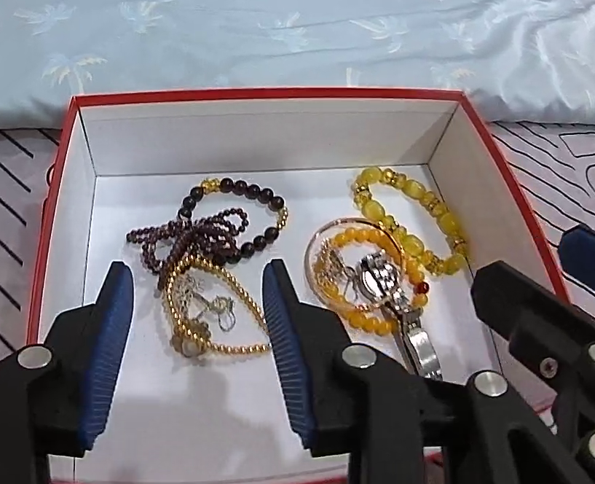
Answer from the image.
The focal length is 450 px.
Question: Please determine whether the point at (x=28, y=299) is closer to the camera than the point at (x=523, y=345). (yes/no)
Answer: No.

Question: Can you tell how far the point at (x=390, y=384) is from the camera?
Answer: It's roughly 7.8 centimeters from the lens.

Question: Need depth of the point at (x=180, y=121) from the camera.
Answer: Estimated at 22.4 centimeters.

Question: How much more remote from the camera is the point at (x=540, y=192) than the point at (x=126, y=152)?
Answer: Close to 7.3 centimeters.

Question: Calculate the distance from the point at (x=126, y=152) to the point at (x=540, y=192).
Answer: Roughly 29.4 centimeters.

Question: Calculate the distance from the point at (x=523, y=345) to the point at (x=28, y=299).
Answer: I get 21.6 centimeters.

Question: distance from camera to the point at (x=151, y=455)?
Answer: I'd say 17.9 centimeters.

